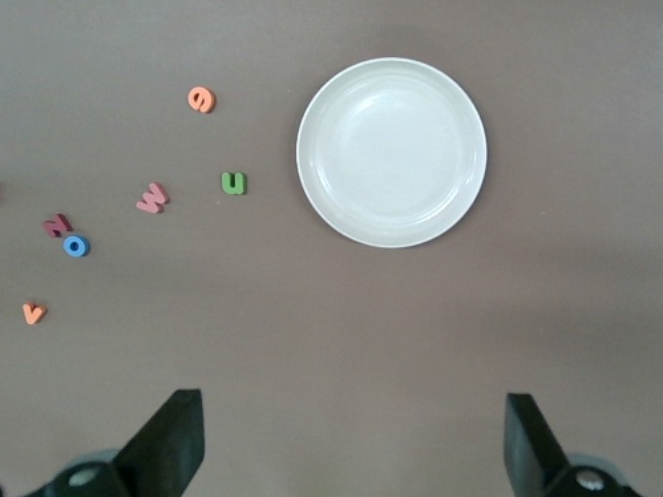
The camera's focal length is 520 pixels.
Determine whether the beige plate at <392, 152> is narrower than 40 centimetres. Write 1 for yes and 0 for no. 1
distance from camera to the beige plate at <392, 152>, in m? 0.556
